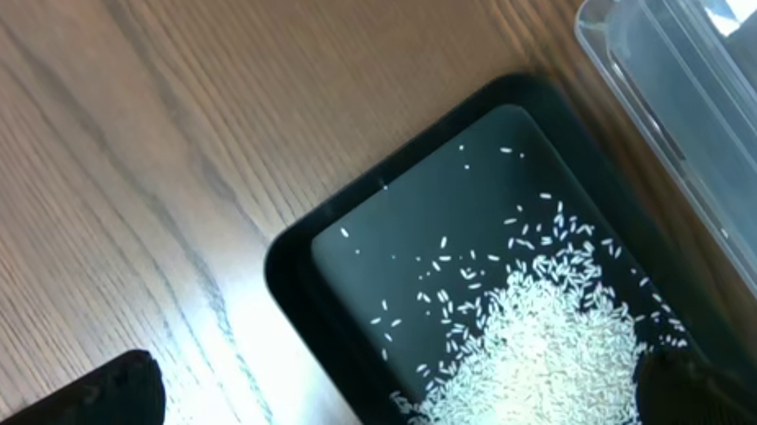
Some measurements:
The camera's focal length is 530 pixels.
Along the tool axis, the black tray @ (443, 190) sits beyond the tool tip by 21.8 centimeters.
For alignment with the black tray, the direction of travel is right.
